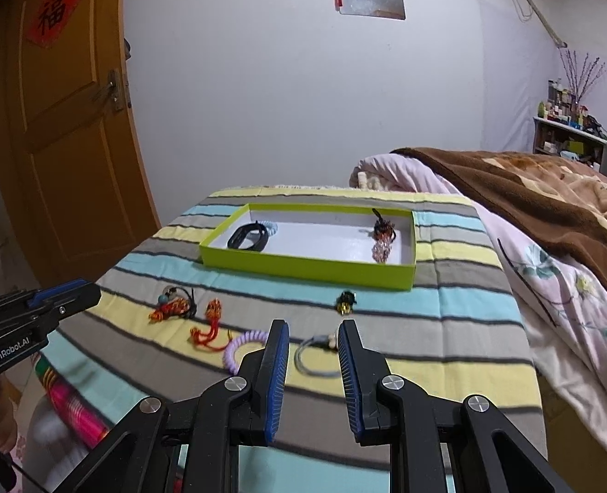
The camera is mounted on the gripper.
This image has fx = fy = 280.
Give an estimate of the distance between the spot at pixel (119, 215) and the spot at pixel (488, 270). Measure in metres. 1.324 m.
What is the depth separation between the spot at pixel (516, 422) and the spot at pixel (488, 270), the farther of the two (metres)? 0.164 m.
What's the camera depth reading for the spot at pixel (190, 319) (metres)? 0.293 m.
closer one? the spot at pixel (489, 305) / the spot at pixel (193, 279) The spot at pixel (489, 305).
From the spot at pixel (516, 422), how far is the spot at pixel (190, 319) (metres)? 0.335 m.
quick q: the spot at pixel (119, 215) under 0.7 m from the cam? No.
how far away is the spot at pixel (83, 305) from the camera in this shot
Measure in metres. 0.157 m.
